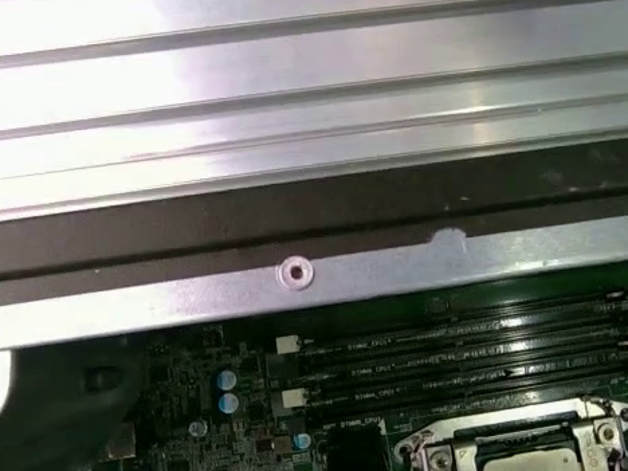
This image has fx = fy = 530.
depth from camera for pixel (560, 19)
10.9 inches
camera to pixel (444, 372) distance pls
8.6 inches
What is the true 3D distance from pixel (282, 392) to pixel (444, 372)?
2.7 inches
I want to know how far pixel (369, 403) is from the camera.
8.5 inches
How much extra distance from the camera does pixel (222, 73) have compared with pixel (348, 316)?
1.7 inches
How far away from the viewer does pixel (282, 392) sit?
8.0 inches
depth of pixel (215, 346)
8.7 inches
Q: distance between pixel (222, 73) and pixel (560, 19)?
7.0 inches
